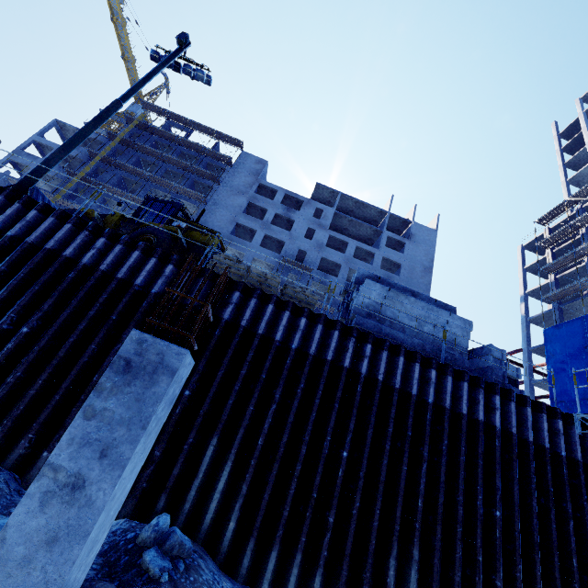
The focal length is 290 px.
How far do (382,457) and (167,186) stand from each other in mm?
40087

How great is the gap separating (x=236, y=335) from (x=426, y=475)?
5.85 meters

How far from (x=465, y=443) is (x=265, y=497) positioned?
5303 mm

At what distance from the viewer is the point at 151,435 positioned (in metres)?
2.91

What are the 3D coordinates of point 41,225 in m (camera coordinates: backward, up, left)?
(-7.96, 1.85, 6.83)

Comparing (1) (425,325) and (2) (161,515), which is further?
(1) (425,325)

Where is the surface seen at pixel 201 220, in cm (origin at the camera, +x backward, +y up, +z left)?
(-3750, 932, 1178)

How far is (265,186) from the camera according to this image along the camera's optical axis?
43250 mm

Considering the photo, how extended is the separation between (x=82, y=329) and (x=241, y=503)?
5392 millimetres

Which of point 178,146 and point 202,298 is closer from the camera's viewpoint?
point 202,298

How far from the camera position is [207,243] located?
11.7m

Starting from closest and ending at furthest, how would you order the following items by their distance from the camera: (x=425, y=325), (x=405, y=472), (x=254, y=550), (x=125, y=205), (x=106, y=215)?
(x=254, y=550), (x=405, y=472), (x=425, y=325), (x=106, y=215), (x=125, y=205)

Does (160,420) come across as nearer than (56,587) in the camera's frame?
No

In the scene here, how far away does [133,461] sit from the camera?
2666 millimetres

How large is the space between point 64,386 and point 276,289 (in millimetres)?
5868

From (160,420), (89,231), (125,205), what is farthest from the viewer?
(125,205)

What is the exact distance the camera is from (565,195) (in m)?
42.6

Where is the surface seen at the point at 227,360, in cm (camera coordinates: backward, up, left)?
(-739, -167, 167)

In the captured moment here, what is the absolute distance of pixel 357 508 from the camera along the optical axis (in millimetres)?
6570

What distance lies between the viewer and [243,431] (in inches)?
267

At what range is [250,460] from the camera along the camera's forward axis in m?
6.58

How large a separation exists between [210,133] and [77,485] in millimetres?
49466

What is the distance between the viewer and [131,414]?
106 inches
